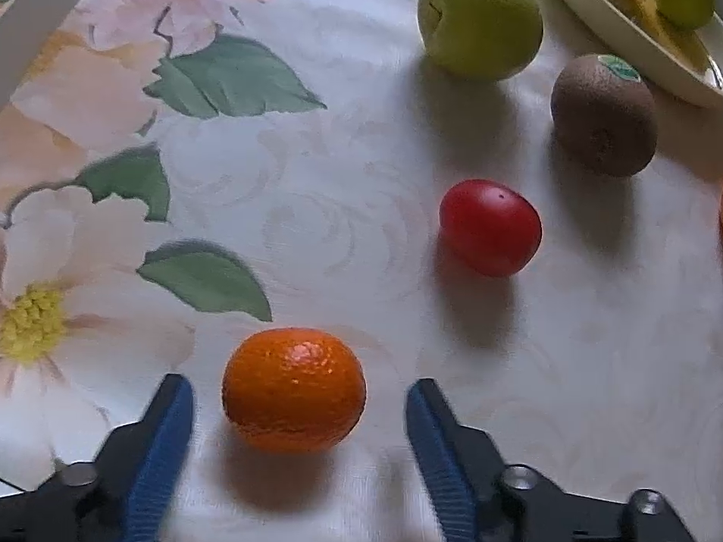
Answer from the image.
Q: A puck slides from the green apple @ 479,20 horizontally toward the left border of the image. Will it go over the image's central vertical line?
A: yes
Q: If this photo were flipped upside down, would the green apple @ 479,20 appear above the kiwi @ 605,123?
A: no
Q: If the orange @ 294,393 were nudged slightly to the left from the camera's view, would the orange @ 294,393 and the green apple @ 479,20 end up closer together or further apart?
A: further apart
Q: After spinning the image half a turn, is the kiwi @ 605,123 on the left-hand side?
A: yes
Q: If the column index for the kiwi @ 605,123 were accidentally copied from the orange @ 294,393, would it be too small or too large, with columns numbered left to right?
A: too small
